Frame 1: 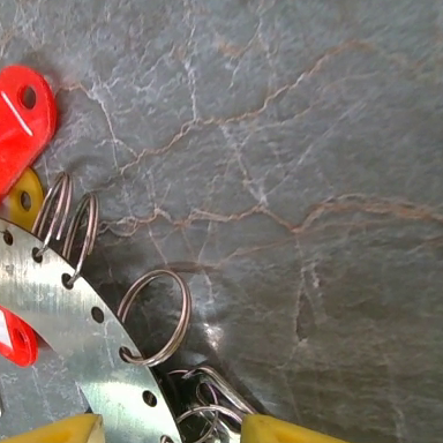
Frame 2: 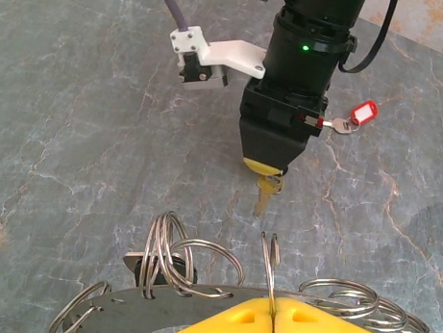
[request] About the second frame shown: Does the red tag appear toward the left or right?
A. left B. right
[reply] B
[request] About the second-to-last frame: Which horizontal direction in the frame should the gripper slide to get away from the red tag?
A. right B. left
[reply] A
